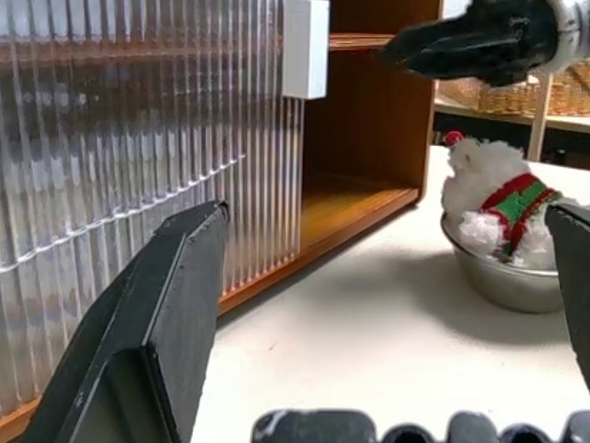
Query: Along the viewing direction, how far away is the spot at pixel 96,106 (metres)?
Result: about 0.255 metres
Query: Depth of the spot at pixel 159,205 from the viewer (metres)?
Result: about 0.293 metres
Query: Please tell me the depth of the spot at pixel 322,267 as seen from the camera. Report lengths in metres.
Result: about 0.442 metres
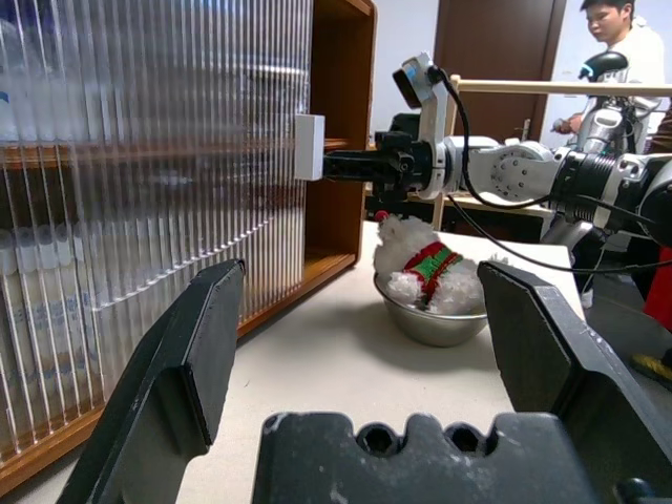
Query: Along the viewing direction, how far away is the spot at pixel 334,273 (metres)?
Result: about 0.520 metres
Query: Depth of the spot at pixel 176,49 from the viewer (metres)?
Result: about 0.256 metres
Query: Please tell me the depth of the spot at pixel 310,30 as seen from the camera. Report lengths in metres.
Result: about 0.379 metres
